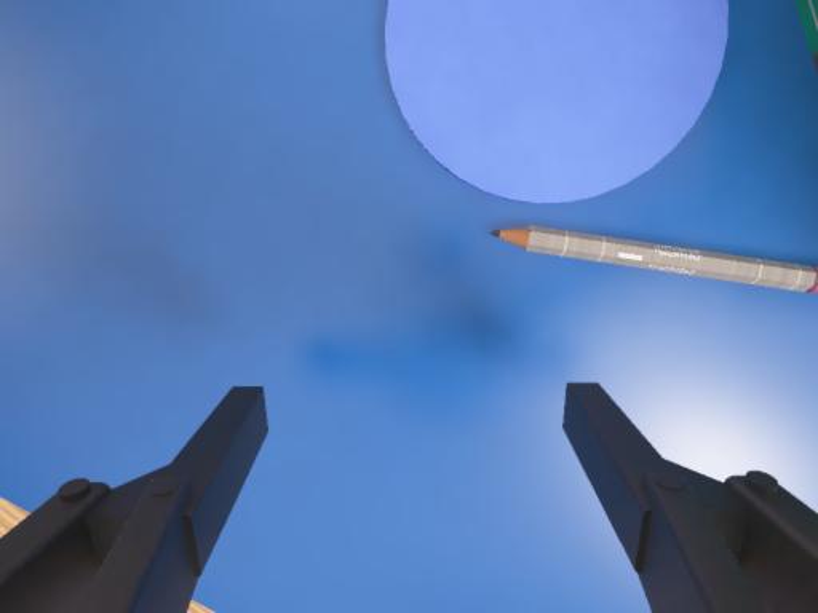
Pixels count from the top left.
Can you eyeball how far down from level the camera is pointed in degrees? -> 83°.
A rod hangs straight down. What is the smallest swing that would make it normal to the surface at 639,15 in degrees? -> 0°.
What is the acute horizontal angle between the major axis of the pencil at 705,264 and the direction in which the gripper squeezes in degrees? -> 9°.
